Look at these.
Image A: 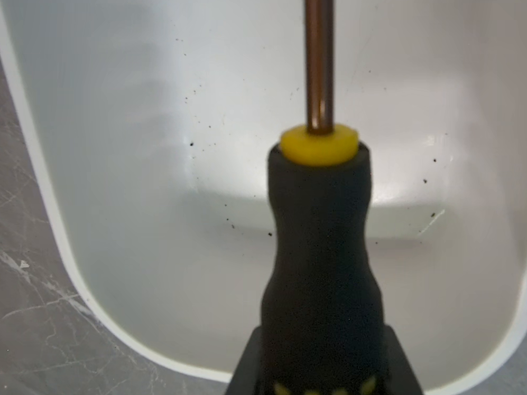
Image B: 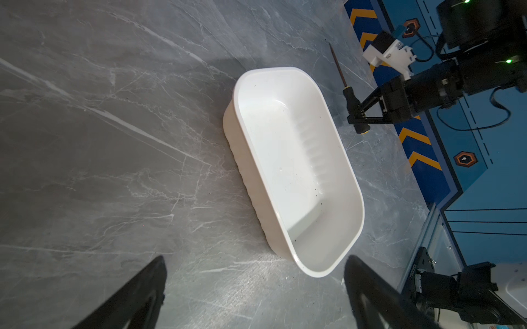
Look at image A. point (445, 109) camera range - 14 cm
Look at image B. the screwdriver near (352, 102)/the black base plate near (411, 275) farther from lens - the black base plate
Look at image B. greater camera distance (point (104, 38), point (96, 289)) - point (104, 38)
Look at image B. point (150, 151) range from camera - 20 cm
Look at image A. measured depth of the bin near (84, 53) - 14 cm
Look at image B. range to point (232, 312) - 21 cm
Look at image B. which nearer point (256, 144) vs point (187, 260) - point (187, 260)
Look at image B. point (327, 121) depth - 30 cm
